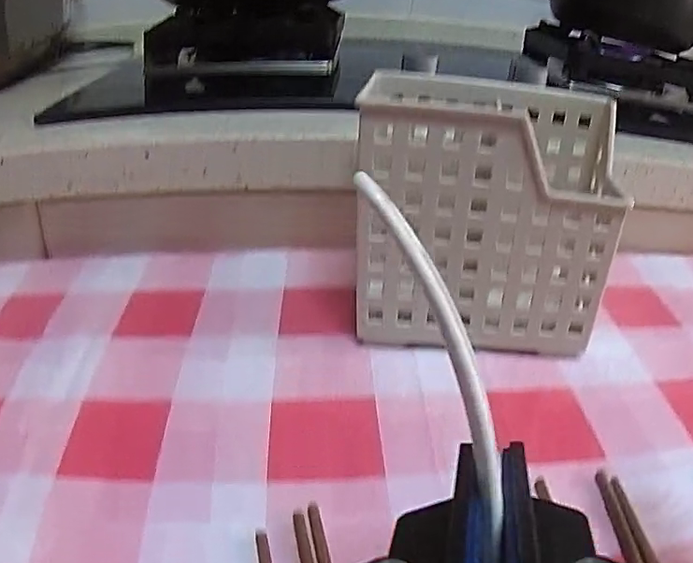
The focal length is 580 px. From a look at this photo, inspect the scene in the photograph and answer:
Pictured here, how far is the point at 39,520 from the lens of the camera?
230 mm

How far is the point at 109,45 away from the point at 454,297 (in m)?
0.806

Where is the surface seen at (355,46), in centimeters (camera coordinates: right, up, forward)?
(0.0, 32.8, 76.8)

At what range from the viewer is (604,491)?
0.783 ft

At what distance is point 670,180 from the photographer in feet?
1.314

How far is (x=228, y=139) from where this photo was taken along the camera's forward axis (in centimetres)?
38.9

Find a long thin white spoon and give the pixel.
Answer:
(443, 305)

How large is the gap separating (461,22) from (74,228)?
722 millimetres

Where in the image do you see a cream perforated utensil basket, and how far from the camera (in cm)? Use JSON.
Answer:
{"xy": [486, 238], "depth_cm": 29.8}

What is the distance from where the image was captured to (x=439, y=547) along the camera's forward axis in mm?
81

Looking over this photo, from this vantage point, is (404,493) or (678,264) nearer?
(404,493)

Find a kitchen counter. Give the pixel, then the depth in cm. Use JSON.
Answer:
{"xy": [214, 155], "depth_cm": 39.5}

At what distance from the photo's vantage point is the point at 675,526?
0.217 meters

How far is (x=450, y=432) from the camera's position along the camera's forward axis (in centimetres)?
28.0

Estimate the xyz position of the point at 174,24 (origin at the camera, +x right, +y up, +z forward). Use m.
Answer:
(-0.198, 0.272, 0.563)

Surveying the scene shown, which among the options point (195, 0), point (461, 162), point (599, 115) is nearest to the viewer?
point (461, 162)

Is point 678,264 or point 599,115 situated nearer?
point 599,115

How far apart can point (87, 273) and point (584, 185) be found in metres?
0.369

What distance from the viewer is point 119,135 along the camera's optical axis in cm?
40.6

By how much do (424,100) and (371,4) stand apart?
0.644m
